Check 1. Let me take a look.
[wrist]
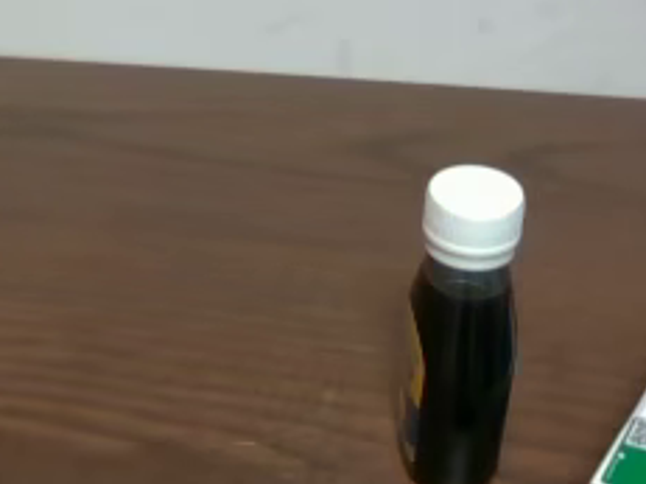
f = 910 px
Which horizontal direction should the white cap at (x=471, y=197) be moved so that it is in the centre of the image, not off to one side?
Left.
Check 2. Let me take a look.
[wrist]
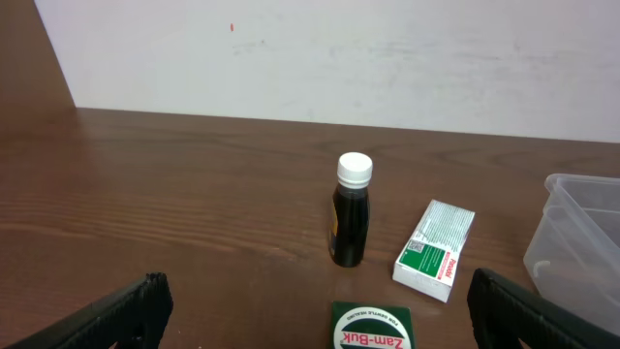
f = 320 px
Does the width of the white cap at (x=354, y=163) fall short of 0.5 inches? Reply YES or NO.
NO.
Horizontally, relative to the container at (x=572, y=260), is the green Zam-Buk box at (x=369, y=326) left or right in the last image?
Left.
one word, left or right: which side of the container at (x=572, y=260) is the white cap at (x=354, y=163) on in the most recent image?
Left.
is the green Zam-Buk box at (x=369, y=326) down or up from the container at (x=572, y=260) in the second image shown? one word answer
Down.
